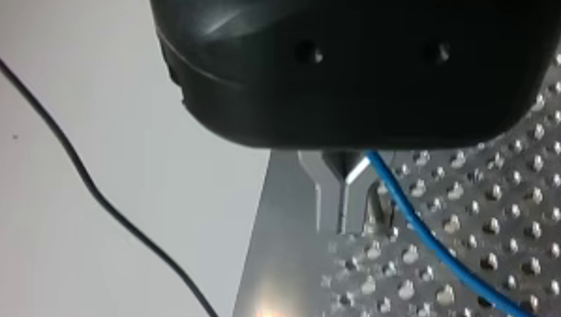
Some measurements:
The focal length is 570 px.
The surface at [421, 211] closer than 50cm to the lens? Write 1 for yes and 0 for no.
1

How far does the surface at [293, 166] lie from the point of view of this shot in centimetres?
34.6

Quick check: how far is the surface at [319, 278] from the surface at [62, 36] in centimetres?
104.3

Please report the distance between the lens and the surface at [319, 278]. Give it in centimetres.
30.8

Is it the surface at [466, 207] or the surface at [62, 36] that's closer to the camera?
surface at [466, 207]

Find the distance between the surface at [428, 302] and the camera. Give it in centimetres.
28.8

